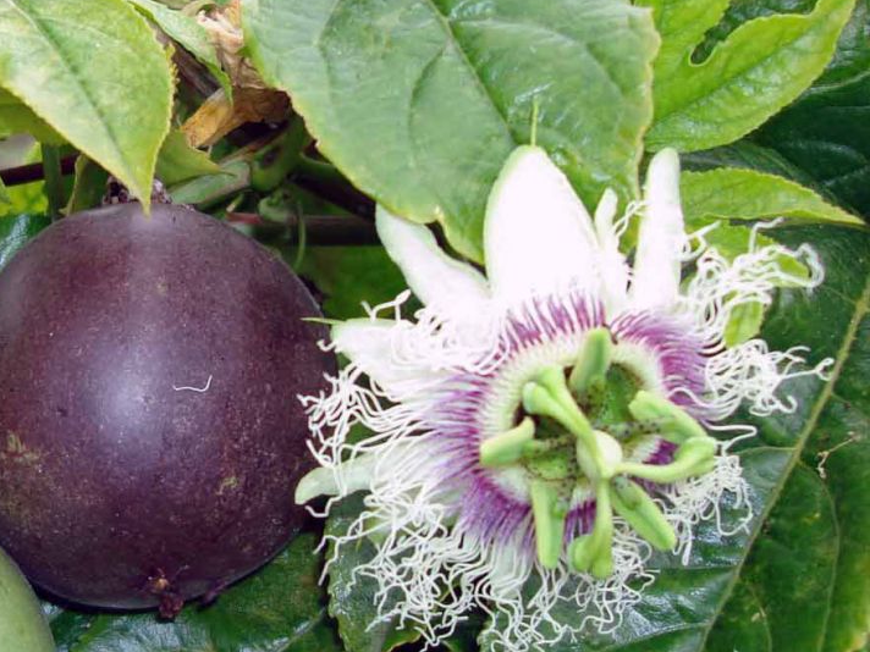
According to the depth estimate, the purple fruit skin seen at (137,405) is 312 millimeters from the camera.
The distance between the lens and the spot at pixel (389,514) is 317 millimeters.
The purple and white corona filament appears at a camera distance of 285 millimeters.
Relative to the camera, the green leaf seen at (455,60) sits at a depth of 297 millimeters.
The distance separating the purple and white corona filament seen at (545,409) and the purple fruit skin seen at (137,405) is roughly 58 millimeters.
